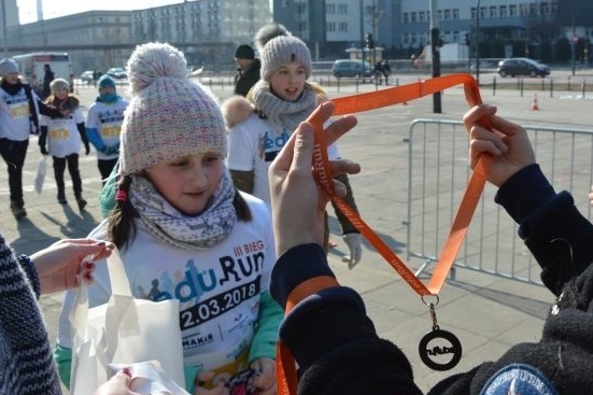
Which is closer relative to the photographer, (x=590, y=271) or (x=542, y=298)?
(x=590, y=271)

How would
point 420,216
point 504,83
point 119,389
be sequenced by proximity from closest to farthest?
point 119,389, point 420,216, point 504,83

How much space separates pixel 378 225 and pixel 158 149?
5406 mm

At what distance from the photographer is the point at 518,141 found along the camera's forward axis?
1737 mm

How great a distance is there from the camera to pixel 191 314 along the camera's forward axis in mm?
2384

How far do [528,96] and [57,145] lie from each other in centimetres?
2509

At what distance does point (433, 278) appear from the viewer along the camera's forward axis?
1.48 m

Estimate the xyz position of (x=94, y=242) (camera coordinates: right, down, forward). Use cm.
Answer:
(-58, 13, 198)

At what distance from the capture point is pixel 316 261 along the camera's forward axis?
1.30 metres

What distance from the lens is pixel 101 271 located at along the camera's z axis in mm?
2393

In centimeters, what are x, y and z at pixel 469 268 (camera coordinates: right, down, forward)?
(142, 58, 562)

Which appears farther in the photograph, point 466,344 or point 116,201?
point 466,344

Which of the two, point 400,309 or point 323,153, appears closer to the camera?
point 323,153

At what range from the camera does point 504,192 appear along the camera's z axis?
1.72 m

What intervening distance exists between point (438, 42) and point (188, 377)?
59.3 feet

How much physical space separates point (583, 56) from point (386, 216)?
64847mm

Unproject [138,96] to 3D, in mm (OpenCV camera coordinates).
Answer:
(-596, -382, 2590)

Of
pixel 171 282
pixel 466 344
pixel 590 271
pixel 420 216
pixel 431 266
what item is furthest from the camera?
pixel 420 216

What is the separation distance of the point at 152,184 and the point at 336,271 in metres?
3.56

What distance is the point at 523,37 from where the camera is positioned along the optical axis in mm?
77330

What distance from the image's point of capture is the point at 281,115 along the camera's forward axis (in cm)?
484

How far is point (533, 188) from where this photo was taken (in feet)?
5.52

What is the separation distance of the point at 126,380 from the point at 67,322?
813 millimetres
